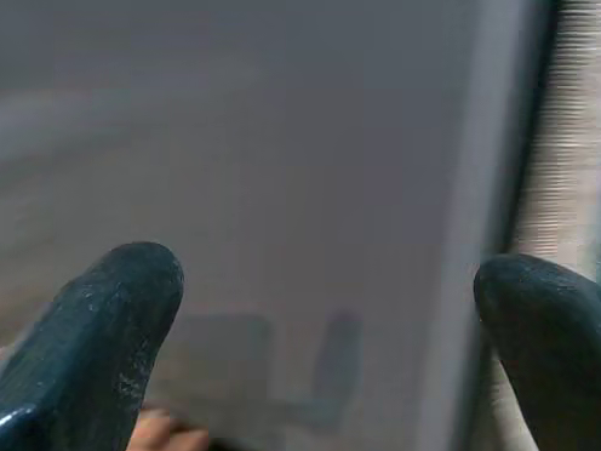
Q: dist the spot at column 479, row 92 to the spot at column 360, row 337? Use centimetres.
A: Roughly 11.5 cm.
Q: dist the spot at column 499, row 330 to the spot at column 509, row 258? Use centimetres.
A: Roughly 1.4 cm.
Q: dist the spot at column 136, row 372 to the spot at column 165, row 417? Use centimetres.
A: Roughly 25.5 cm.
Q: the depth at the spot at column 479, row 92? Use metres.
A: Approximately 0.154 m.
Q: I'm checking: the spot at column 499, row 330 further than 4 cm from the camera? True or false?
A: true
